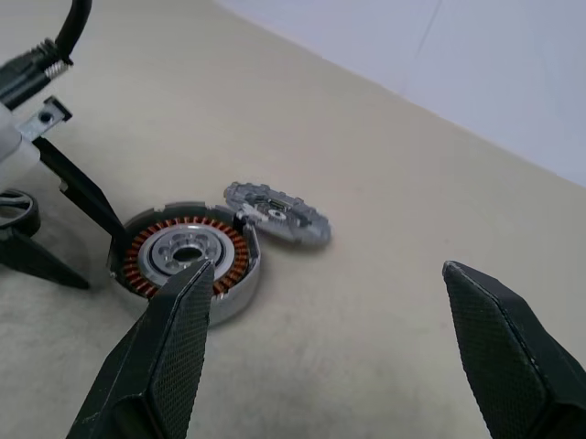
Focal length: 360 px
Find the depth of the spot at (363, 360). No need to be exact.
It's 21cm away.
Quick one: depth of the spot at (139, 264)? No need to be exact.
It's roughly 20cm from the lens.
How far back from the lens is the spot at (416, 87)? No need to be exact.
I'd estimate 56cm.
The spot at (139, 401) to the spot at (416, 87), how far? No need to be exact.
60cm or so.
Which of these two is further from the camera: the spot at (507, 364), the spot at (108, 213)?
It's the spot at (108, 213).
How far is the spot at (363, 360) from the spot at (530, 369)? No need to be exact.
Around 15cm, point to point.
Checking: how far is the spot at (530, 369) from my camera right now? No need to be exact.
Looks like 6cm.
